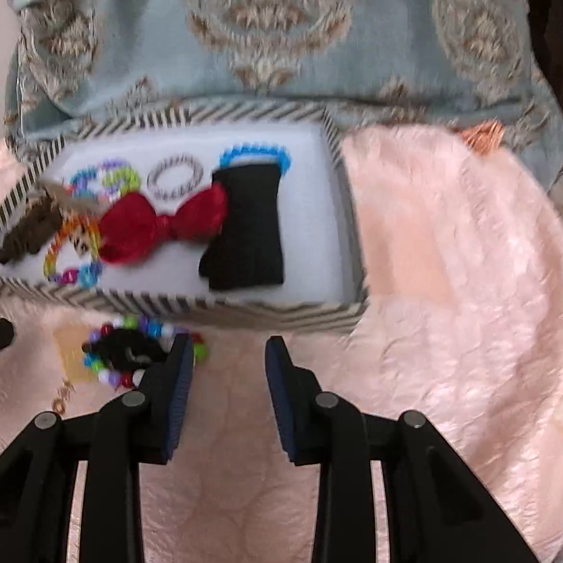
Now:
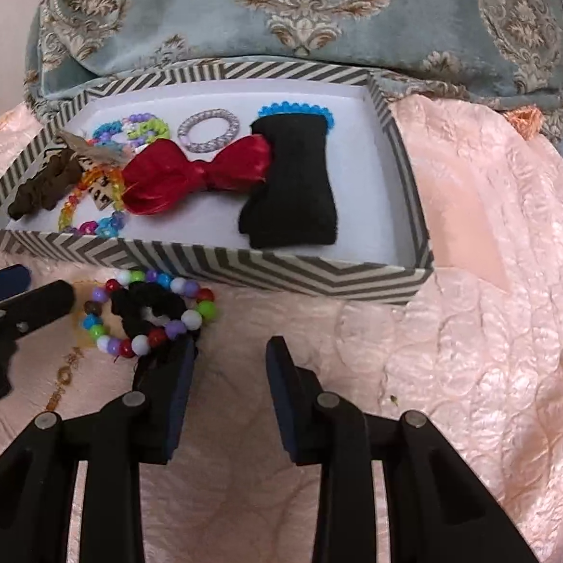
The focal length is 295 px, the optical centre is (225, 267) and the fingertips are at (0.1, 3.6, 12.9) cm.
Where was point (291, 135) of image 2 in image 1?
[245, 185]
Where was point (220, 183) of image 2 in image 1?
[183, 233]
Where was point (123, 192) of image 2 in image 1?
[99, 245]
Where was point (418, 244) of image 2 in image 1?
[357, 280]
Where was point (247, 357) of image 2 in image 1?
[214, 386]
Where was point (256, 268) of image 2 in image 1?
[213, 312]
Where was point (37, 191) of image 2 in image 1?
[22, 239]
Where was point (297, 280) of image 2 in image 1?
[249, 319]
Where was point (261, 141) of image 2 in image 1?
[219, 193]
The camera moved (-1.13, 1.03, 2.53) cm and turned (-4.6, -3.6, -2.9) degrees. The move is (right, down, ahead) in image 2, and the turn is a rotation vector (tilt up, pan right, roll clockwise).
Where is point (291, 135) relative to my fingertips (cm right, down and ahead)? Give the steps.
Match in image 1: (245, 185)
Lens distortion: too large to triangulate
Estimated depth ≈ 16.6 cm
Right of the camera ≈ 4.0 cm
Down from the camera ≈ -8.2 cm
Offset = (right, down, depth) − fingertips = (4.0, -8.2, 16.6) − (0.1, 3.6, 12.9) = (3.9, -11.8, 3.7) cm
If I closed now, would that point be between the fingertips? no
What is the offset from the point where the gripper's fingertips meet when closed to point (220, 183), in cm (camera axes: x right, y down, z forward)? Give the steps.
Match in image 1: (183, 233)
Lens distortion: too large to triangulate
Estimated depth ≈ 16.8 cm
Right of the camera = (x − centre x) × depth / focal length = (220 − 225) × 16.8 / 295 = -0.3 cm
Down from the camera = (y − centre y) × depth / focal length = (183 − 267) × 16.8 / 295 = -4.8 cm
Offset = (right, down, depth) − fingertips = (-0.3, -4.8, 16.8) − (0.1, 3.6, 12.9) = (-0.4, -8.4, 3.9) cm
If I closed now, would that point be between the fingertips? no
